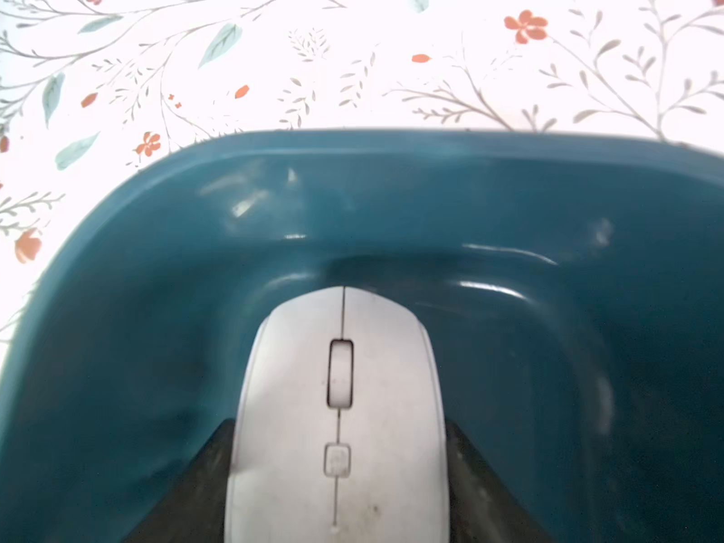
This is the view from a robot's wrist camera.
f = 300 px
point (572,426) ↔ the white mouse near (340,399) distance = 8.4 cm
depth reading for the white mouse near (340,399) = 8.1 cm
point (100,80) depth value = 15.5 cm
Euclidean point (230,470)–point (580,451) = 11.1 cm
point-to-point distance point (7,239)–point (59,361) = 13.8 cm
